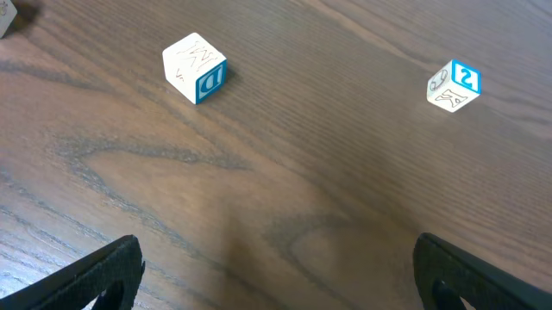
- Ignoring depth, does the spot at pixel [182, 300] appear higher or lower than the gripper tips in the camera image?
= Lower.
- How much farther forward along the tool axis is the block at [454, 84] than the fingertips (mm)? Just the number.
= 170
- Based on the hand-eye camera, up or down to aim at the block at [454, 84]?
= up
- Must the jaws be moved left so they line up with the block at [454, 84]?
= No.
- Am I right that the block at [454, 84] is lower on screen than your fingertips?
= No.
